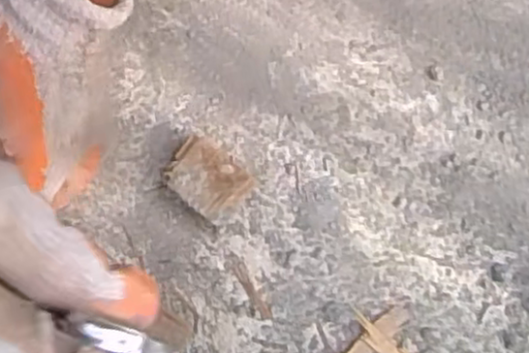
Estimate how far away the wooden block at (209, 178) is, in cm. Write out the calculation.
Endpoints: (178, 149), (240, 205)
Real size: about 4.9 cm
Size in the image = sqrt((240 - 178)^2 + (205 - 149)^2) = 84 px
Focal length: about 720 px
Depth = focal length * real size / size in the image = 720 * 4.9 / 84 = 42.0 cm
